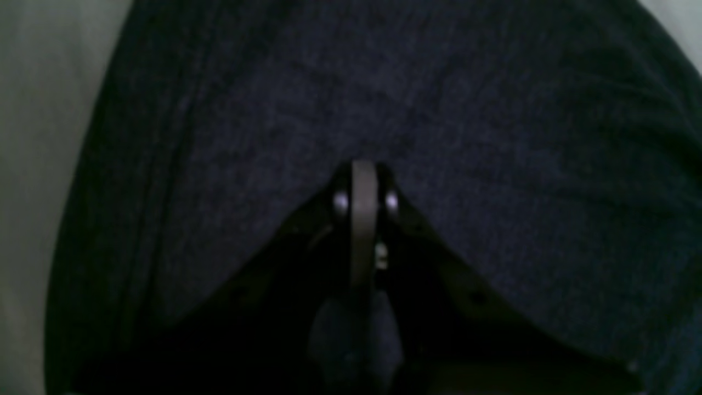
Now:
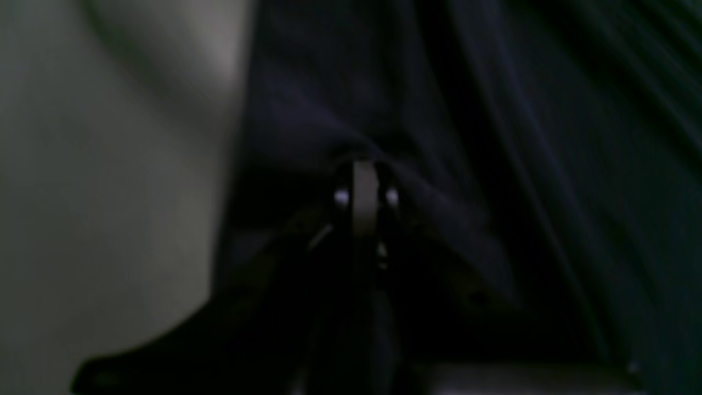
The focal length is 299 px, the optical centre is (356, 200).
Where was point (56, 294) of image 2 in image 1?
out of view
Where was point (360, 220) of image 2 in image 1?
moved
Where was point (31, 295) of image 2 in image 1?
out of view
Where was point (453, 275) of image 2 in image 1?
on the gripper
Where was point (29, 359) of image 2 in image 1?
out of view
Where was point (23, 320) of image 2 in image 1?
out of view
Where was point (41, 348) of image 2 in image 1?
out of view
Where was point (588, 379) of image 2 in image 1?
on the gripper
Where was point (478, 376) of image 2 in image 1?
on the gripper
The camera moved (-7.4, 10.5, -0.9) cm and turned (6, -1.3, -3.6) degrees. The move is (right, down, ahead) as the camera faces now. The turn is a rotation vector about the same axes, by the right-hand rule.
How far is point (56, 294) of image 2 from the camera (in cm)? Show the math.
Match in image 1: out of view, so can't triangulate
Estimated depth ≈ 9.1 cm
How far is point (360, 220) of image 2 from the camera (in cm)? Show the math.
Match in image 1: it moved, so can't triangulate
Estimated depth ≈ 10.0 cm
